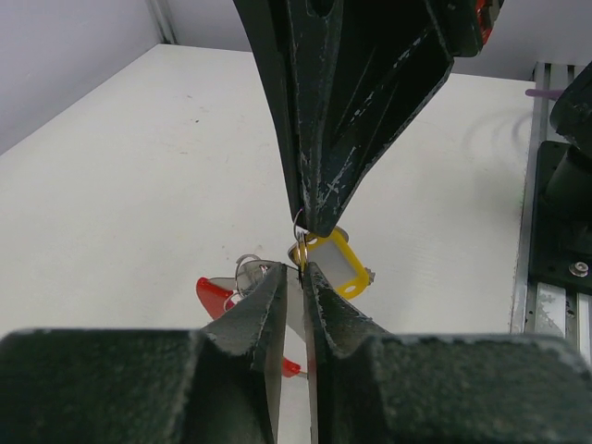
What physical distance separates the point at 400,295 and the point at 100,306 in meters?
0.29

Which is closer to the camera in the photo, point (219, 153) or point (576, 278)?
point (576, 278)

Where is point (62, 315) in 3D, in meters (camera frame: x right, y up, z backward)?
(-0.227, -0.088, -0.349)

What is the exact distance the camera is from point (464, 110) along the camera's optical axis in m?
0.49

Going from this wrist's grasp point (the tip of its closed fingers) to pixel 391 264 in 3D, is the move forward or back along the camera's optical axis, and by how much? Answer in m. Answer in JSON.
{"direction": "forward", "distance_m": 0.197}

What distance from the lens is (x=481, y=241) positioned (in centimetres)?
35.1

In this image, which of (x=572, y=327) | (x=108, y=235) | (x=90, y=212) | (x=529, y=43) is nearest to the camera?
(x=572, y=327)

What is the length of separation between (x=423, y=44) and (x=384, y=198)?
0.29m

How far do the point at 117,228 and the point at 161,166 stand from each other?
110 mm

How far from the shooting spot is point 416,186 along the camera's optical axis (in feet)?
1.34

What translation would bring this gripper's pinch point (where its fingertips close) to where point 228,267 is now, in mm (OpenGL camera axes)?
(-69, -24, -215)

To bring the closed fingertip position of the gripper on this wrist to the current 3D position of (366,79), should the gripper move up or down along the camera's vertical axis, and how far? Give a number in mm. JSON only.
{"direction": "up", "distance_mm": 67}

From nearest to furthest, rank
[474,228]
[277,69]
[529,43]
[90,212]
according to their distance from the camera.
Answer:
[277,69] < [474,228] < [90,212] < [529,43]

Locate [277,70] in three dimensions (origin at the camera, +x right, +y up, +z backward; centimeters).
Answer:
(-0.6, 4.8, -11.2)

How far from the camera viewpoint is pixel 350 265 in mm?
156

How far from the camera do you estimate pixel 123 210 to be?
0.44 m

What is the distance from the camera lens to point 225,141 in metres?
0.50

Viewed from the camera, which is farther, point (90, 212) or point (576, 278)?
point (90, 212)

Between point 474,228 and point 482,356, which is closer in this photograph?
point 482,356

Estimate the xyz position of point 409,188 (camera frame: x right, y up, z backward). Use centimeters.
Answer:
(12.7, 4.2, -40.8)

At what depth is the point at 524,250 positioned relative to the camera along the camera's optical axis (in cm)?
34.0

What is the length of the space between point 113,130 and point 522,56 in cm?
64.3

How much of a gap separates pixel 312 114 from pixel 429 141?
0.39 metres

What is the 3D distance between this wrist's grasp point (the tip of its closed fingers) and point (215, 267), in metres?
0.23

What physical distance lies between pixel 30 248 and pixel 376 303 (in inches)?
15.38

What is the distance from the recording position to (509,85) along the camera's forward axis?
517 mm

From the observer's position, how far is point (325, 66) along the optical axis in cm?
10.0
